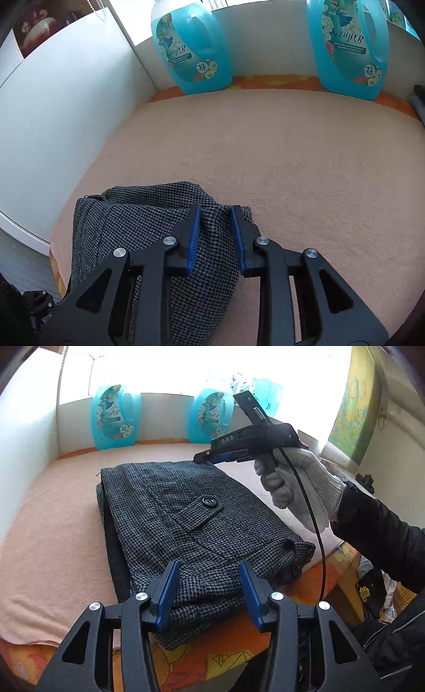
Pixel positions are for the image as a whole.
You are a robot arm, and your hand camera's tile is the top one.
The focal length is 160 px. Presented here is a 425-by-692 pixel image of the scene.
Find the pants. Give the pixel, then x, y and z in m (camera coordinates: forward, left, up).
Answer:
(148, 218), at (0.119, 0.051, -0.039)

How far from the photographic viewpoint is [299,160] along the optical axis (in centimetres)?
15.6

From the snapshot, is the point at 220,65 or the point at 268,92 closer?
the point at 268,92

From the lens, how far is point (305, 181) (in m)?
0.140

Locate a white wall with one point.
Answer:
(66,112)

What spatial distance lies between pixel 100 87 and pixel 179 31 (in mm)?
279

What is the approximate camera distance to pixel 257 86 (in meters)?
0.290

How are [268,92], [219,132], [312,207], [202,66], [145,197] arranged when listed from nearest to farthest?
[312,207], [145,197], [219,132], [268,92], [202,66]

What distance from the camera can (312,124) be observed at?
0.591 feet

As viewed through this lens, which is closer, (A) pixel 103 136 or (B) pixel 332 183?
(B) pixel 332 183

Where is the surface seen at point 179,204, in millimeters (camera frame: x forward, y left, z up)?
(134, 29, -30)

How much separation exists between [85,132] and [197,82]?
13.04 inches

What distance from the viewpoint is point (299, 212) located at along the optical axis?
124mm

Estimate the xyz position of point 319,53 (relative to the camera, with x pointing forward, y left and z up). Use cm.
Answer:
(18.0, -17.8, 19.5)

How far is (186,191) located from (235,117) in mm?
153

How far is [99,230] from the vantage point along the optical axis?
0.111 meters

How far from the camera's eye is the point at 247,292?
0.099m

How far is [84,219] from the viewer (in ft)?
0.407

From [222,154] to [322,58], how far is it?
0.241 metres
